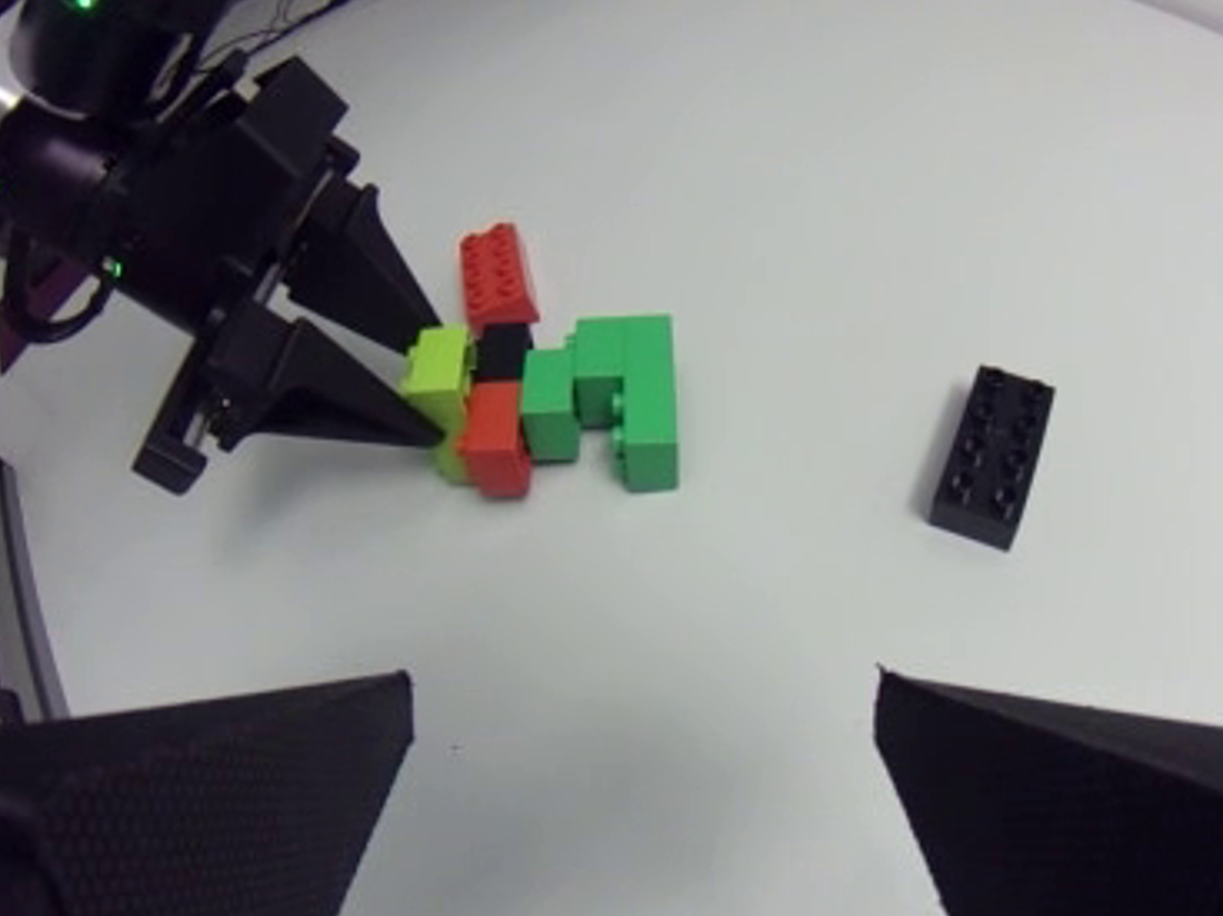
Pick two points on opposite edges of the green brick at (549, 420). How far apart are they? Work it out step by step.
Physical span ≈ 4.4 cm
Edges: (549, 351), (549, 461)
Span in the image = 461 − 351 = 110 px
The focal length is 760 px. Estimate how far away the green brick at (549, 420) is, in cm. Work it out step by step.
Distance from the camera = focal length × physical span ÷ span in the image = 760 × 4.4 ÷ 110 = 30.4 cm
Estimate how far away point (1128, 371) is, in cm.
26.8
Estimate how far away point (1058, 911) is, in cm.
6.3
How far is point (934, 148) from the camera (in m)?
0.36
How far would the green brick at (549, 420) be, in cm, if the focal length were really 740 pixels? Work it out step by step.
Distance from the camera = focal length × physical span ÷ span in the image = 740 × 4.4 ÷ 110 = 29.6 cm
